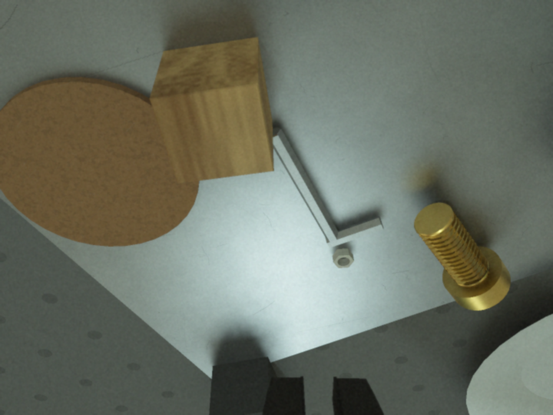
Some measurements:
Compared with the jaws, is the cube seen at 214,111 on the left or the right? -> left
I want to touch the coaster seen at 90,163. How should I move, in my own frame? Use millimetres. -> left by 94, up by 22 and forward by 122
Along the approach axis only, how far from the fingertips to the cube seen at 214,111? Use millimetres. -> 77
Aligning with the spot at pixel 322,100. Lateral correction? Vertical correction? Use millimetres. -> right by 8 and up by 51
